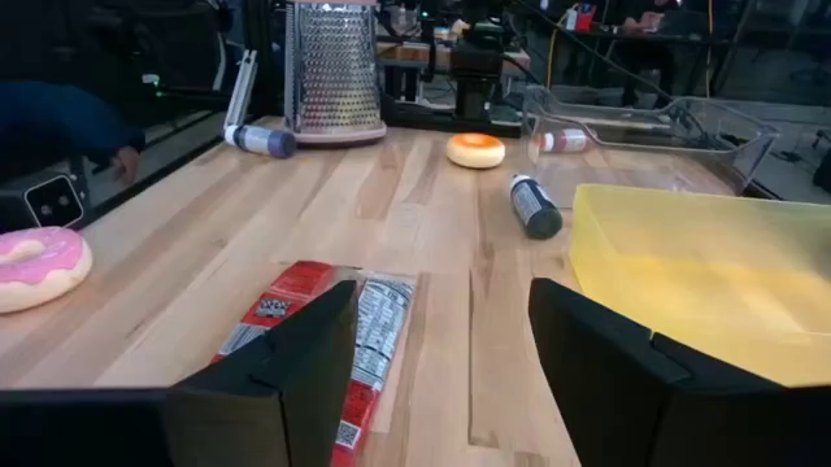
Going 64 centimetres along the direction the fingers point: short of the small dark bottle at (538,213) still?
no
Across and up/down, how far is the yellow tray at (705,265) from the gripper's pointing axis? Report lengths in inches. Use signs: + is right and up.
(10.5, -4.5)
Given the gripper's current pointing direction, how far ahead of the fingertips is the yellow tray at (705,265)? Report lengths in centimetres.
26.7
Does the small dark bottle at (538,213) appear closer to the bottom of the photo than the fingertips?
no
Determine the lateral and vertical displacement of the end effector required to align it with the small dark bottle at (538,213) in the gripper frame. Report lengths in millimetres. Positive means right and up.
(109, -73)
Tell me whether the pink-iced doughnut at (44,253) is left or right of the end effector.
left
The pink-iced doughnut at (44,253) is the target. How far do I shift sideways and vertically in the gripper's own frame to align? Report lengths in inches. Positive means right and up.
(-11.1, -2.7)
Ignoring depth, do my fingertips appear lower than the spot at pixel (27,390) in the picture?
no
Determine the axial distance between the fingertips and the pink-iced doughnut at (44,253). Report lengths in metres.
0.184
